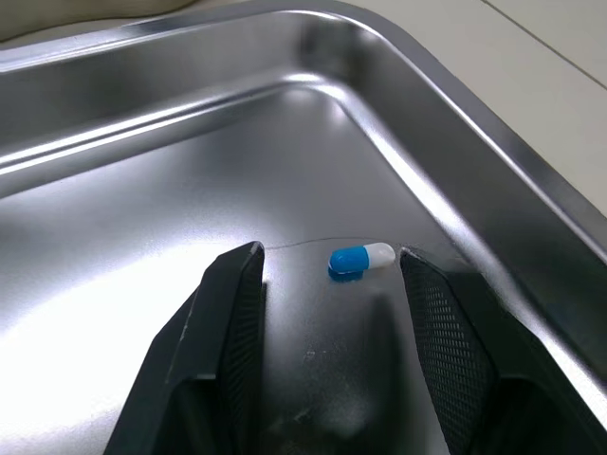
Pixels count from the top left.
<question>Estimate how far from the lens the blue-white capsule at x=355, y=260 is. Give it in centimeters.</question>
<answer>About 10.9 centimeters from the camera.</answer>
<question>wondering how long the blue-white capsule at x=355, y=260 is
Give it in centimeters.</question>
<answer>Around 2.1 centimeters, longest side.</answer>
